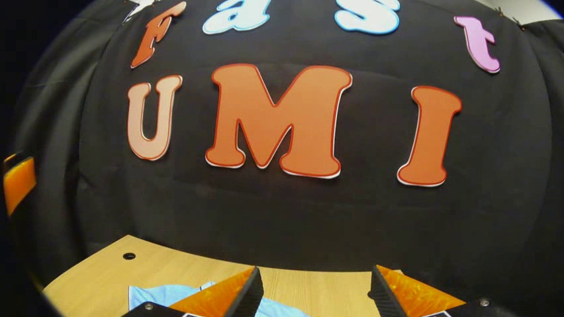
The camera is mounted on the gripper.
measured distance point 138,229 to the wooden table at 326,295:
0.707 m.
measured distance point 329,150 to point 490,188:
0.578 m.
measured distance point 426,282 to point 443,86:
0.762 m.
